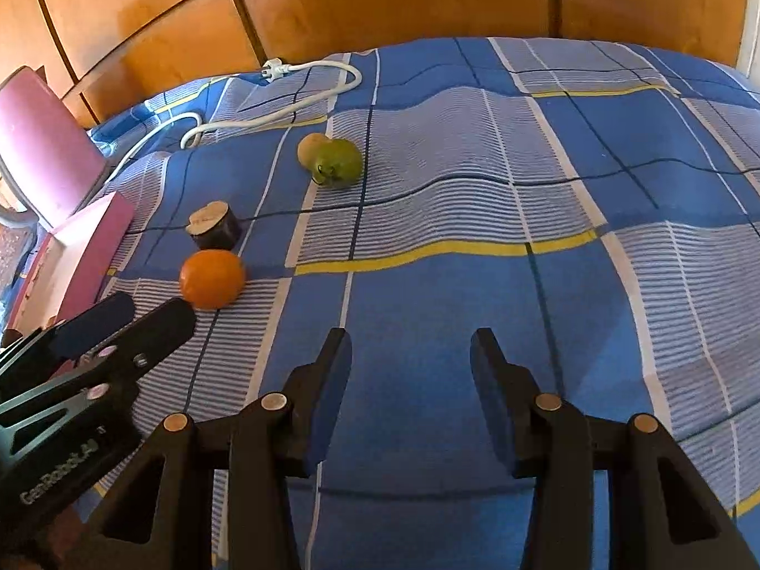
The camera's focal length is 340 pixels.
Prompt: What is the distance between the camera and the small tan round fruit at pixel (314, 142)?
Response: approximately 225mm

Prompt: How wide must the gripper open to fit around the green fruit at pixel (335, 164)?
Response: approximately 31mm

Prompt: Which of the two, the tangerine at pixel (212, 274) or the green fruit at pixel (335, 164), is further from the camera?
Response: the green fruit

